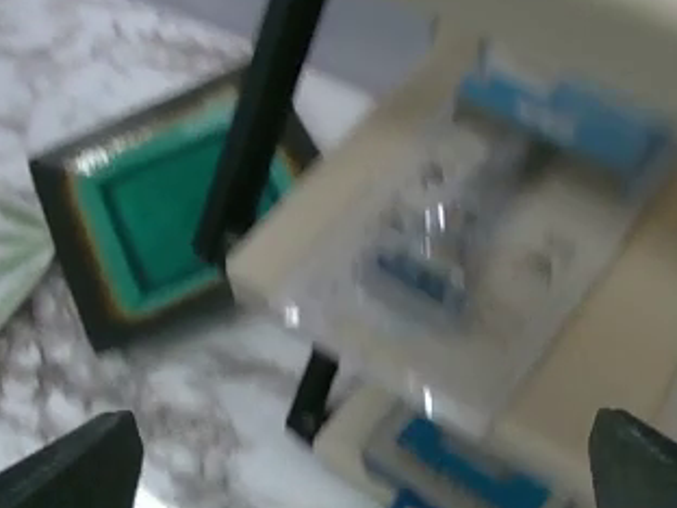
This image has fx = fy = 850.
Query: Along the viewing direction, how far away is the surface at (46, 176)? Measure in mm. A rough figure will do.
Result: 688 millimetres
Query: What's the distance to the surface at (176, 274) from the camera position? Measure in mm. A rough figure will do.
Result: 626 millimetres
Query: Work out which of the surface at (246, 92) and the surface at (376, 66) is closer to the camera.
Result: the surface at (246, 92)
